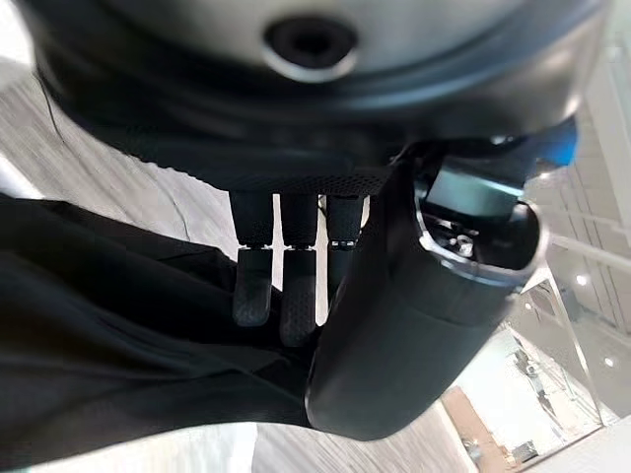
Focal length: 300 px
Input: the depth at the spot at 301,269?
Output: approximately 134 millimeters
Input: the depth at the spot at 65,378?
Output: approximately 121 millimeters
Input: the depth at the spot at 437,383?
Output: approximately 74 millimeters
